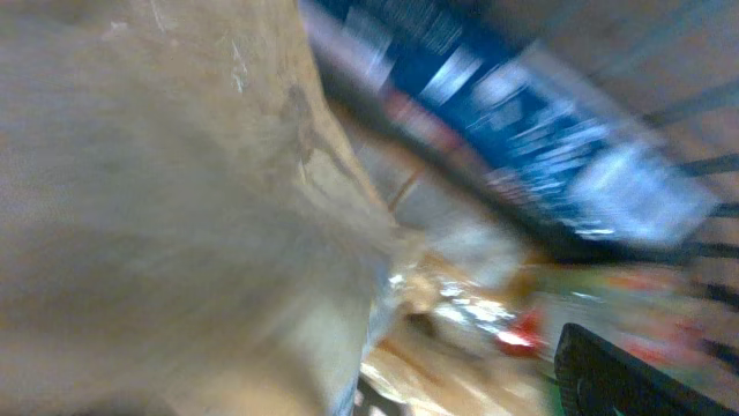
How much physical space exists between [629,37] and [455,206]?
12.1 centimetres

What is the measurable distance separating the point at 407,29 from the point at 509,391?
0.218 metres

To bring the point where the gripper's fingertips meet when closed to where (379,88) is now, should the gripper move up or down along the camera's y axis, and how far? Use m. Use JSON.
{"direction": "up", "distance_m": 0.100}

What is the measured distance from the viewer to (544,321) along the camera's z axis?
0.207 metres

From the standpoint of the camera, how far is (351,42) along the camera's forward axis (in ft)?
0.652

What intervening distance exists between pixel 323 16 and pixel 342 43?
17 millimetres

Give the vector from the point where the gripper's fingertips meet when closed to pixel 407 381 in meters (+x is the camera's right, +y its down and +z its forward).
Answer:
(0.027, 0.078, 0.146)

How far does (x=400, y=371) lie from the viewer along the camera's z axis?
241 mm

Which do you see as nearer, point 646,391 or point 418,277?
point 646,391

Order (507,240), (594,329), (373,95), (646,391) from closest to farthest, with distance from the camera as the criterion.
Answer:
(646,391)
(594,329)
(373,95)
(507,240)

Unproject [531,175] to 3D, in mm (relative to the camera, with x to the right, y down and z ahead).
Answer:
(84, -16, 191)

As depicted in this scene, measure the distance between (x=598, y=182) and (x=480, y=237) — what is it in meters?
0.073

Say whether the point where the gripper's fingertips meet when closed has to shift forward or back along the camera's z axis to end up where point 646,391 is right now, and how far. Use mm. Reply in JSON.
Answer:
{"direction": "back", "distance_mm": 31}

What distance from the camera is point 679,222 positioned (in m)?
0.182

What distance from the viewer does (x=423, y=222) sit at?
0.776ft

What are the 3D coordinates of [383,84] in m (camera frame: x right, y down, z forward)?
(0.010, -0.065, 0.201)

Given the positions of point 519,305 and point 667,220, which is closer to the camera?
point 667,220

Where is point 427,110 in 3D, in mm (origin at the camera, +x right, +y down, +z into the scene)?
(32, -51, 197)

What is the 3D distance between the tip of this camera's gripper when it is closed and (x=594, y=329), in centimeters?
14.1

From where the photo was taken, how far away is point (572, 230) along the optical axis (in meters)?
0.195

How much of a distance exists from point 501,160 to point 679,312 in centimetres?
10.6

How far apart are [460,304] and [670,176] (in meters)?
0.130

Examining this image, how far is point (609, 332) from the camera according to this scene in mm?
176

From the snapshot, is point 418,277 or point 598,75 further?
point 418,277

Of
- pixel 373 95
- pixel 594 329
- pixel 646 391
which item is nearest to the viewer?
pixel 646 391

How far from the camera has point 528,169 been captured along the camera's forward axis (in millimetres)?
190

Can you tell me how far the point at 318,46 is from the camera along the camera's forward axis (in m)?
0.209
